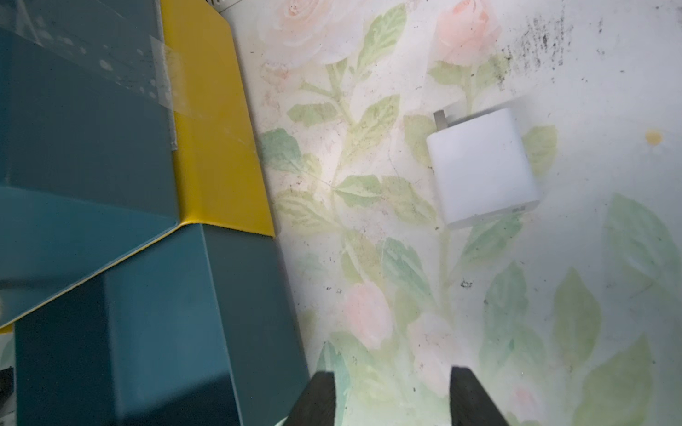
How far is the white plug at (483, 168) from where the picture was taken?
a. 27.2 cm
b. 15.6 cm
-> b
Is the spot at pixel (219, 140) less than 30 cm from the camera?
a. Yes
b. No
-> a
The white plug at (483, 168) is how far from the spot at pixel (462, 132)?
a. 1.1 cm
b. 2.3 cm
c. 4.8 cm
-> b
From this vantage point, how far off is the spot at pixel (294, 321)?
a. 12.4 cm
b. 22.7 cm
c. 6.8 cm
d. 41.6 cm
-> b
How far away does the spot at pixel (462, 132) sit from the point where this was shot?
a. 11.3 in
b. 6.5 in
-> b
